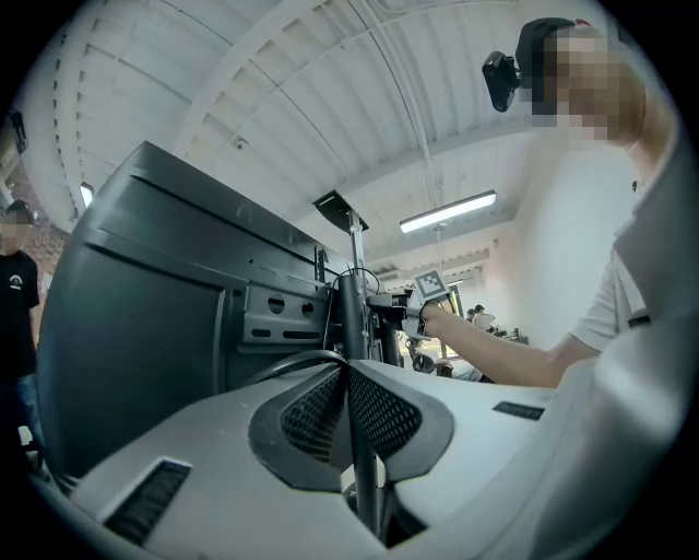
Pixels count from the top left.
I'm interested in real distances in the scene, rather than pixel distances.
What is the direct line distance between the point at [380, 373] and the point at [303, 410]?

About 0.043 m apart.

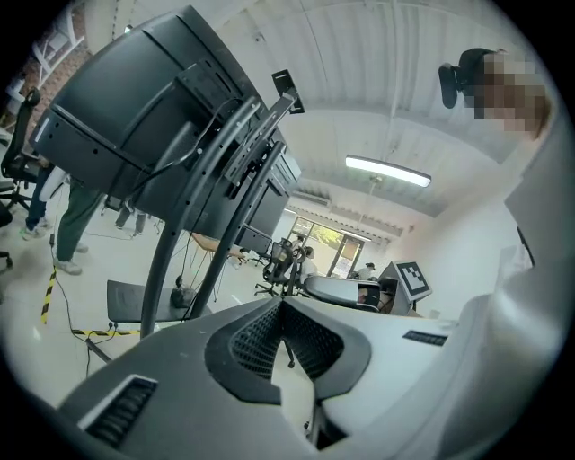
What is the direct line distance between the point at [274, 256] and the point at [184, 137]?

About 2.398 m apart.

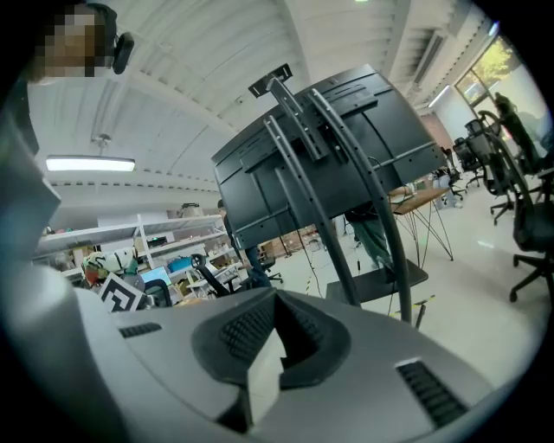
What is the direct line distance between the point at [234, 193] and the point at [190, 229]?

About 2.981 m apart.

